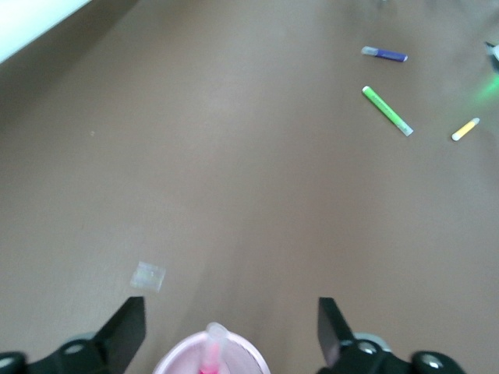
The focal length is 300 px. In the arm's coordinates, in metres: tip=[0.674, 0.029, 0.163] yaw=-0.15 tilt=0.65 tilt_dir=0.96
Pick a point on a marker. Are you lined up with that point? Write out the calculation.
Marker: pixel (213, 347)
Spot straight below the gripper: (192, 325)
Error right in the image ~ 0.014 m
Error up in the image ~ -0.020 m
Image right, in the arm's axes = (cos(yaw), sin(yaw)) = (cos(-0.15), sin(-0.15)) = (0.989, -0.149)
Image up, in the arm's axes = (-sin(yaw), cos(yaw)) = (0.149, 0.989)
Move = error right * image right + error up * image up = 0.014 * (0.989, -0.149) + (-0.020) * (0.149, 0.989) = (0.011, -0.022) m
Goal = tip + move = (0.674, 0.029) + (0.011, -0.022) = (0.685, 0.007) m
Distance to move = sqrt(0.011**2 + (-0.022)**2) = 0.025 m
Lined up (within 0.02 m)? 0.025 >= 0.02, so no
